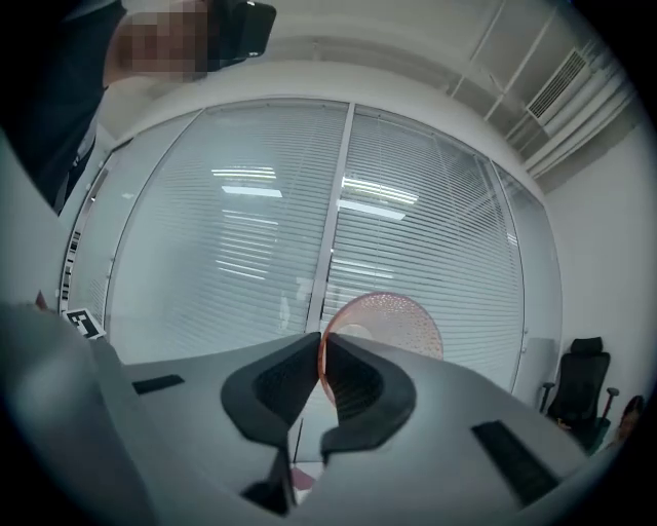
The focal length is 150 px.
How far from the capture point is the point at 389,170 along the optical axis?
0.604 m

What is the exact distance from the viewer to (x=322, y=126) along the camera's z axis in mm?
657

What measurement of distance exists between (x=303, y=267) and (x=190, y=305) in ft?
1.428

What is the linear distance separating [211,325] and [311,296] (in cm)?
35.5

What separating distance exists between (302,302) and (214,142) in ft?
3.203

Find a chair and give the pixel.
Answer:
(581, 386)

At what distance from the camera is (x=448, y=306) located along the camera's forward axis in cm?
47.3

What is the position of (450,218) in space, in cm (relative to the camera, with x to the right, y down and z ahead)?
(53.9, -18.4, 56.3)

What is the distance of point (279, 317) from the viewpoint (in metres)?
0.447

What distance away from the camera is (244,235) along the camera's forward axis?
504mm

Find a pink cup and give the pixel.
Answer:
(399, 321)

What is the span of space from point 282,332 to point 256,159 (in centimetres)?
71.0

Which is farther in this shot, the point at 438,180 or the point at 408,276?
the point at 438,180

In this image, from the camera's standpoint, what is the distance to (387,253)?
1.679 ft

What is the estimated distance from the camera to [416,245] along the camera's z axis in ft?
1.721

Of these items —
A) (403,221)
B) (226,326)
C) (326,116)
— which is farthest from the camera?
(326,116)

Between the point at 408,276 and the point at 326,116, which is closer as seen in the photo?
the point at 408,276

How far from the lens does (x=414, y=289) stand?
0.485 metres

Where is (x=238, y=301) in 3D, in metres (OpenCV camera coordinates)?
(-0.283, 0.133, 0.451)
